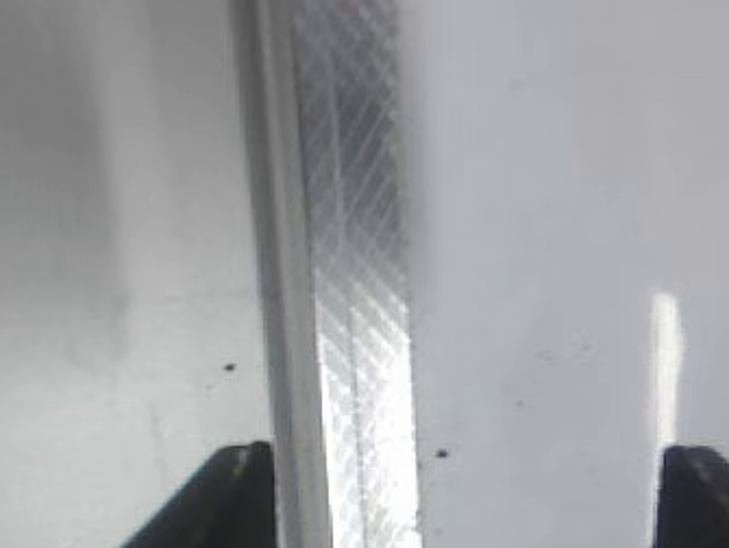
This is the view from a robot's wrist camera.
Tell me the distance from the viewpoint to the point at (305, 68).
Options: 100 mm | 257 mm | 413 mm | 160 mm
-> 160 mm
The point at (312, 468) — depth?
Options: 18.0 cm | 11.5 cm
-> 18.0 cm
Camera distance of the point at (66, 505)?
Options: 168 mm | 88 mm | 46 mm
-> 168 mm
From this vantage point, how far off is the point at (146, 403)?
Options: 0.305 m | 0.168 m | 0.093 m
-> 0.168 m
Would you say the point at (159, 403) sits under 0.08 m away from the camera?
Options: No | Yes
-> No
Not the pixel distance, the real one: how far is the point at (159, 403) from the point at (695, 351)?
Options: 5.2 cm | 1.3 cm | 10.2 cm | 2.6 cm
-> 10.2 cm
